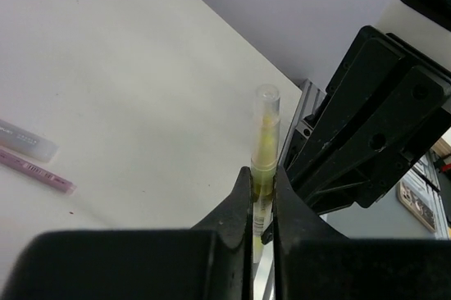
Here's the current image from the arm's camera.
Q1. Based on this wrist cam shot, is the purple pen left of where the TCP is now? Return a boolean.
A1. true

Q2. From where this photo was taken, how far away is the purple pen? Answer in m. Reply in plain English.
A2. 0.312 meters from the camera.

